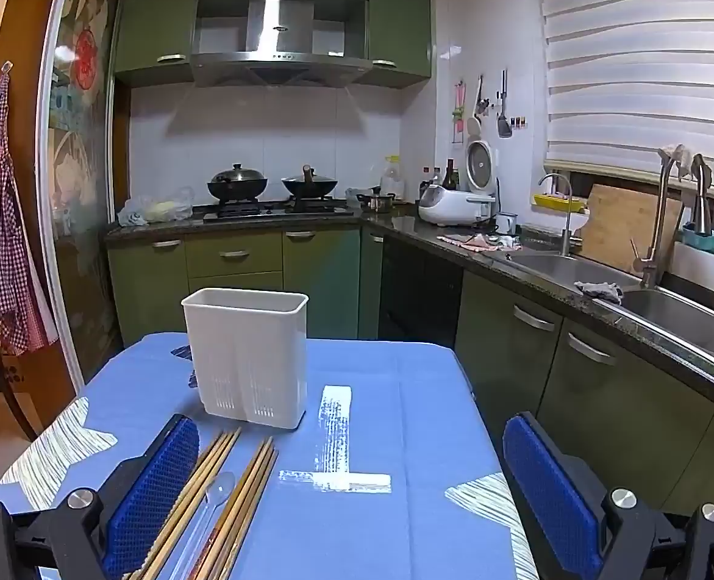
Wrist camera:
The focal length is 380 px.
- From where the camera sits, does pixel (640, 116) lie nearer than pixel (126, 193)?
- Yep
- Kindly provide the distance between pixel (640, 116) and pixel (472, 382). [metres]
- Around 1.13 m
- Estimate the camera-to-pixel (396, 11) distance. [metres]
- Around 1.73 m
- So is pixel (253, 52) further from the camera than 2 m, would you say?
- Nope
